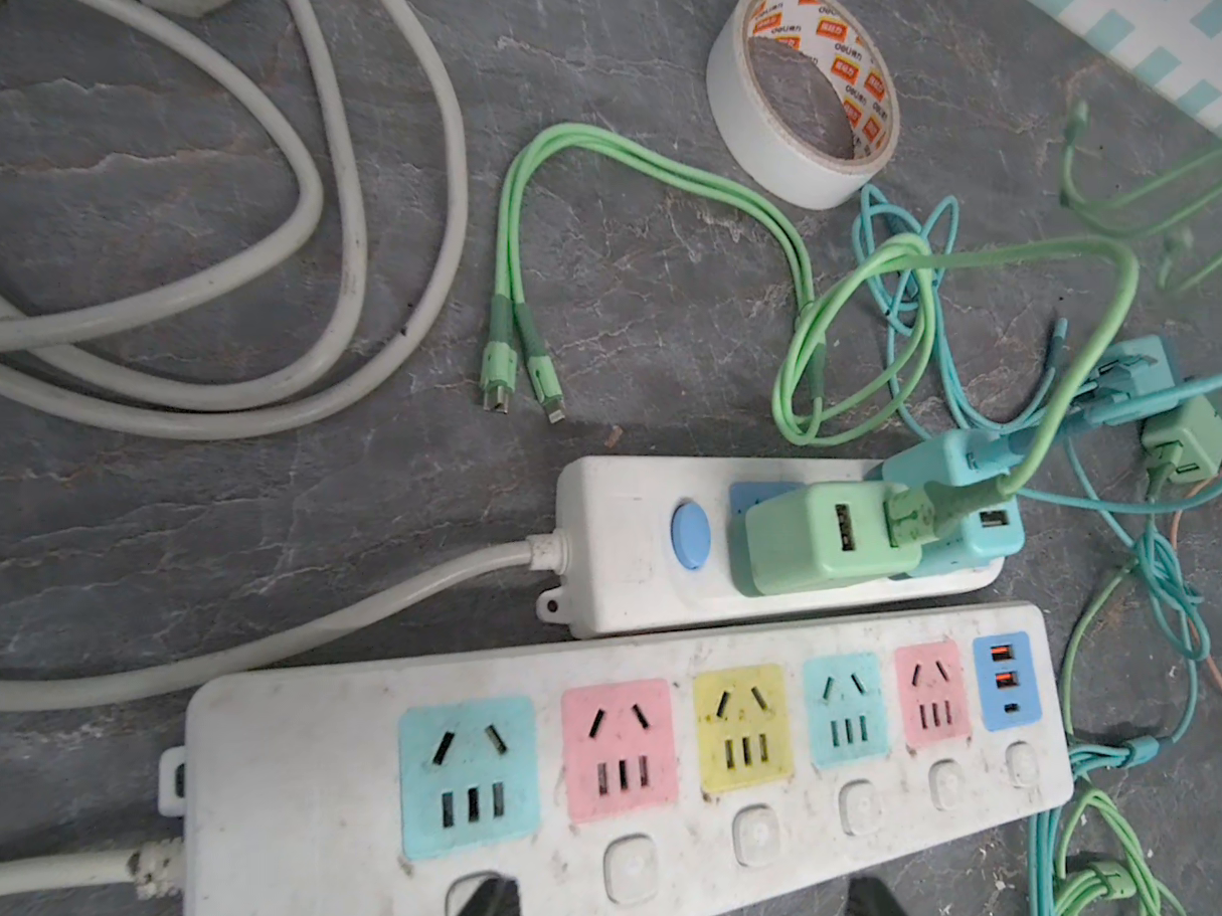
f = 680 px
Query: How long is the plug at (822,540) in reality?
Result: 4.1 centimetres
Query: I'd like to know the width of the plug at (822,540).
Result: 2.7 centimetres
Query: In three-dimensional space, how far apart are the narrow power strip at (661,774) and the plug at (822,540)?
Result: 7.8 centimetres
